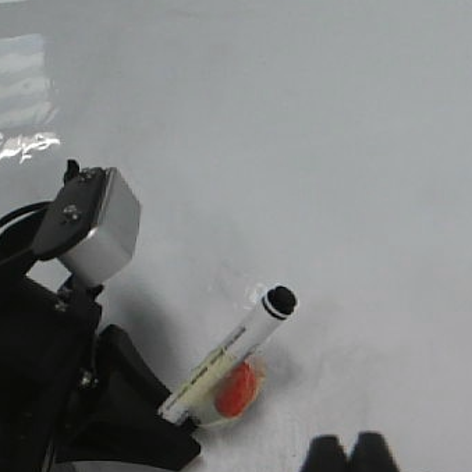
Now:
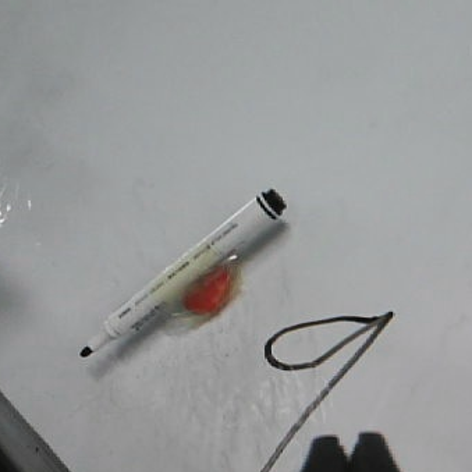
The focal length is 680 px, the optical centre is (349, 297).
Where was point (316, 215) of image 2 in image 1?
[405, 354]
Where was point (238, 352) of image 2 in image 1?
out of view
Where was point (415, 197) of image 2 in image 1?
out of view
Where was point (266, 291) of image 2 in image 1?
[345, 425]
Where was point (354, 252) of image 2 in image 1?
[440, 408]
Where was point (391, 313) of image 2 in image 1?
out of view
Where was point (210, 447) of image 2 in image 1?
out of view
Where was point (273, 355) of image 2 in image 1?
out of view
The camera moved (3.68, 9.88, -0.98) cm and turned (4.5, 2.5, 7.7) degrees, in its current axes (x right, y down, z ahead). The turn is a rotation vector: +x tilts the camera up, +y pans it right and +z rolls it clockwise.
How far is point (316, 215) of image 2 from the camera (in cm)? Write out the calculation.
In image 1: (405, 354)
Lens distortion: small
With the camera's turn undone = (405, 354) rotated by (-4.5, -2.5, -7.7) degrees = (386, 402)
Shift in y = 402 − 215 = 187 px
Pixels from centre = 402 − 297 = 105 px
Depth = (focal length × move down − pixels from centre × move ahead) ÷ shift = (680 × 9.88 − 105 × (-0.98)) ÷ 187 = (6718.4 − (-102.9)) ÷ 187 = 6821.3 ÷ 187 = 36.5 cm
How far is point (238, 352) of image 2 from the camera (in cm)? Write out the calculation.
In image 1: out of view, so can't triangulate
Depth ≈ 35.4 cm
